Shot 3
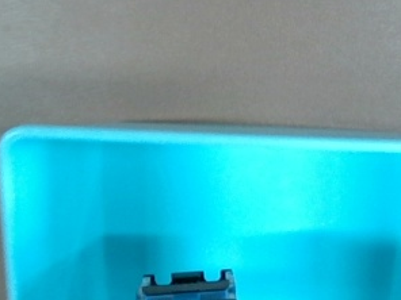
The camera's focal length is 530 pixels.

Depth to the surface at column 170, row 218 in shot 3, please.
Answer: The surface at column 170, row 218 in shot 3 sits about 225 millimetres away.
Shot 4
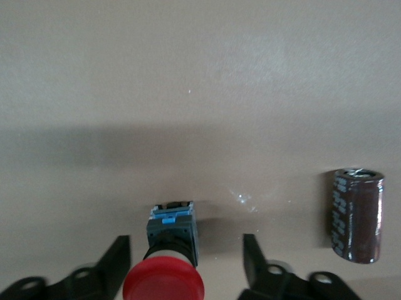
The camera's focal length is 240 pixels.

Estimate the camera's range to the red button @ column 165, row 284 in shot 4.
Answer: Maybe 107 millimetres.
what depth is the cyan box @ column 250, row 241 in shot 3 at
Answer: 223 millimetres, roughly.
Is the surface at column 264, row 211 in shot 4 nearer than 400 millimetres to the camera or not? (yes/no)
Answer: Yes.
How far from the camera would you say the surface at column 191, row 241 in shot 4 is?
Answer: Maybe 148 millimetres.
